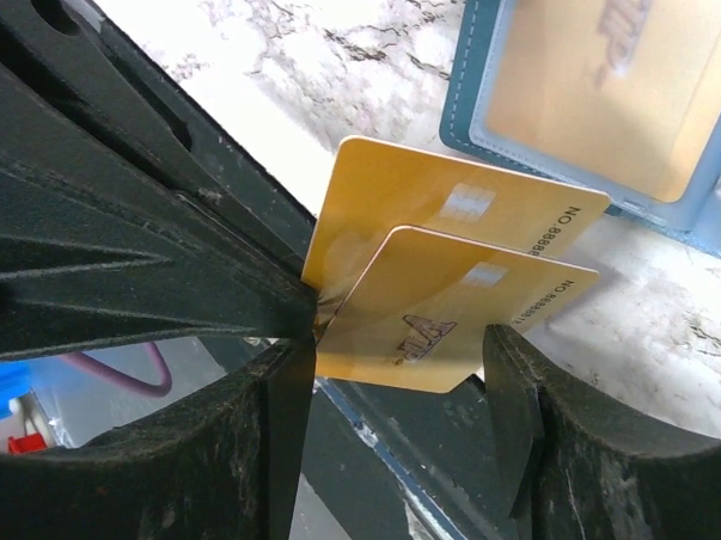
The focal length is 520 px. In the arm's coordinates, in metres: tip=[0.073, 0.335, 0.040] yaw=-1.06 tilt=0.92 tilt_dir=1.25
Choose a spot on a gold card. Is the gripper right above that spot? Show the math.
Gold card: pixel (627, 50)
Going straight down, the gripper lands at: (401, 336)
Gap right in the image ≈ 0.051 m
Gap up in the image ≈ 0.073 m
Image right, in the arm's axes = (cos(yaw), sin(yaw)) = (cos(-1.06), sin(-1.06)) = (0.489, -0.872)
Image up, in the arm's axes = (-sin(yaw), cos(yaw)) = (0.872, 0.489)
Move = gap right × image right + gap up × image up = 0.051 × (0.489, -0.872) + 0.073 × (0.872, 0.489) = (0.089, -0.009) m
New position = tip + move = (0.073, 0.335) + (0.089, -0.009) = (0.162, 0.326) m
Length of the move = √(0.089² + (-0.009)²) = 0.089 m
Lined up (within 0.02 m)? 0.089 ≥ 0.02, so no
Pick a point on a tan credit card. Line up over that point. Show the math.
Tan credit card: pixel (444, 286)
Going straight down, the gripper lands at: (401, 336)
Gap right in the image ≈ 0.022 m
Gap up in the image ≈ 0.020 m
Image right, in the arm's axes = (cos(yaw), sin(yaw)) = (cos(-1.06), sin(-1.06)) = (0.489, -0.872)
Image up, in the arm's axes = (-sin(yaw), cos(yaw)) = (0.872, 0.489)
Move = gap right × image right + gap up × image up = 0.022 × (0.489, -0.872) + 0.020 × (0.872, 0.489) = (0.028, -0.009) m
New position = tip + move = (0.073, 0.335) + (0.028, -0.009) = (0.101, 0.326) m
Length of the move = √(0.028² + (-0.009)²) = 0.029 m
Already lined up (within 0.02 m)? 0.029 ≥ 0.02, so no
